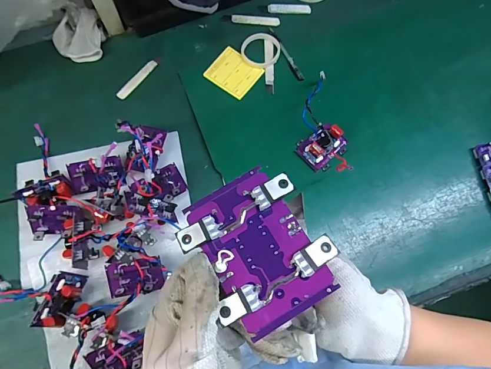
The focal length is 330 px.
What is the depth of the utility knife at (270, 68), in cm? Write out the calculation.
Edges: (268, 40), (270, 93)
Physical size across the line of sight ≈ 12.0 cm
Size in pixels = √((270 - 268)² + (93 - 40)²) = 53 px
Depth = focal length · physical size / size in pixels = 330 · 12.0 / 53 = 74.7 cm
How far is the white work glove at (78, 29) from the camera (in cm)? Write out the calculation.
Edges: (73, 3), (73, 61)
Physical size across the line of sight ≈ 13.1 cm
Size in pixels = 61 - 3 = 58 px
Depth = focal length · physical size / size in pixels = 330 · 13.1 / 58 = 74.5 cm
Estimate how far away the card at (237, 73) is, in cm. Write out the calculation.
Edges: (214, 60), (252, 86)
Physical size across the line of sight ≈ 10.6 cm
Size in pixels = √((252 - 214)² + (86 - 60)²) = 46 px
Depth = focal length · physical size / size in pixels = 330 · 10.6 / 46 = 76.0 cm
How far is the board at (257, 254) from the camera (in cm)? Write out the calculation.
Edges: (221, 187), (296, 316)
Physical size across the line of sight ≈ 9.8 cm
Size in pixels = √((296 - 221)² + (316 - 187)²) = 149 px
Depth = focal length · physical size / size in pixels = 330 · 9.8 / 149 = 21.7 cm
